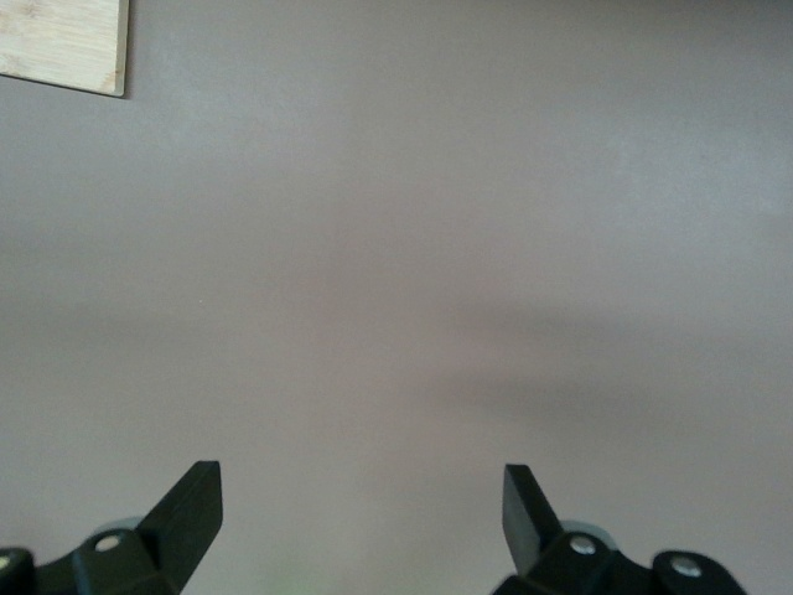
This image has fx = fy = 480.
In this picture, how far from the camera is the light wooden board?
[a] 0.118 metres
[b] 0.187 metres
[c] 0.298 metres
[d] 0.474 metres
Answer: [d]
